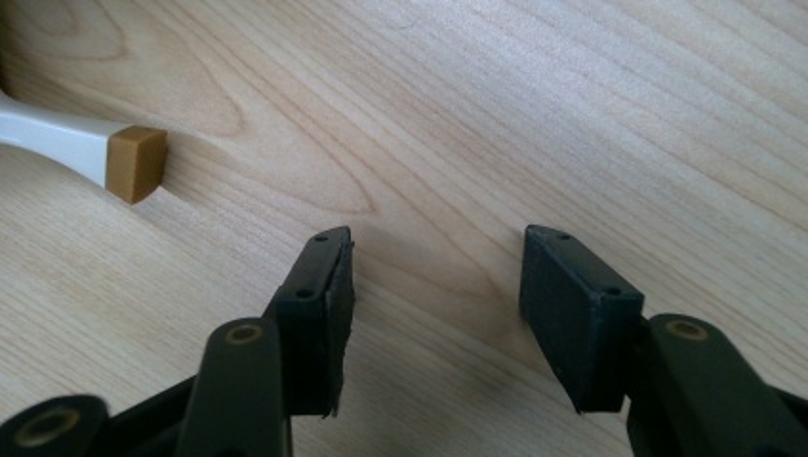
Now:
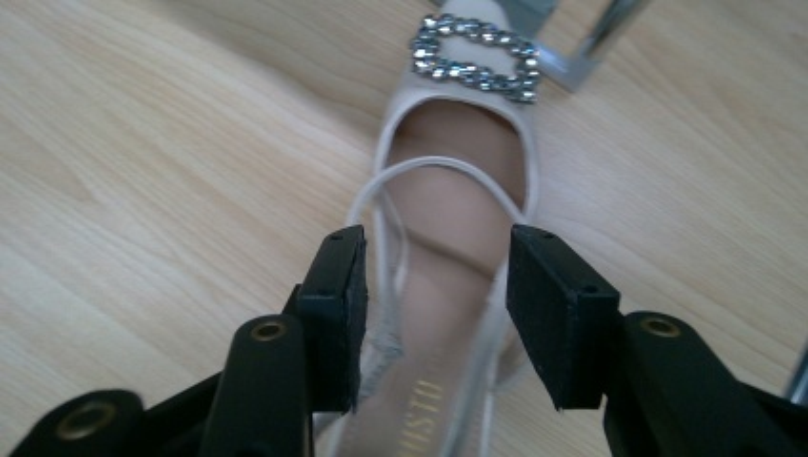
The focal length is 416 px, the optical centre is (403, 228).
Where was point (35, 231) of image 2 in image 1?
out of view
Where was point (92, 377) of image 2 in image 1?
out of view
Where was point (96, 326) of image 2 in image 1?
out of view
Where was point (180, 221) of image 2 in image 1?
out of view
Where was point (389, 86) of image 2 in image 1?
out of view
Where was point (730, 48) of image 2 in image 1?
out of view
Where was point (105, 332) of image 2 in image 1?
out of view
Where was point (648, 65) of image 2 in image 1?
out of view
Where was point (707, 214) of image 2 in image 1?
out of view
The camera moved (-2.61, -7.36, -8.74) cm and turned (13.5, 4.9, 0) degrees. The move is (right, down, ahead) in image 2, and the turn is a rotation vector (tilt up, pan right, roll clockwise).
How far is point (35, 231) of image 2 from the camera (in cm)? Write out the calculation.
Same point in image 1: out of view, so can't triangulate
Estimated depth ≈ 19.6 cm
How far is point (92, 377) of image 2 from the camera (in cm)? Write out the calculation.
Same point in image 1: out of view, so can't triangulate
Estimated depth ≈ 18.9 cm
